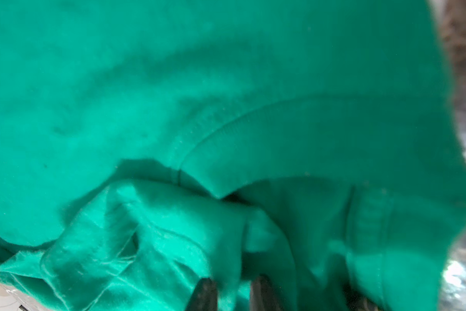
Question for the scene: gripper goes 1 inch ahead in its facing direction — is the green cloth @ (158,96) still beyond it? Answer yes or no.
no
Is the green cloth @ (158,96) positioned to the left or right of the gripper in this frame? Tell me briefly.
Measured against the claw, the green cloth @ (158,96) lies left.
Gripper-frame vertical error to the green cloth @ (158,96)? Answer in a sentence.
The vertical component of the green cloth @ (158,96)'s offset from the gripper axis, in the wrist image, is 2.6 inches up.
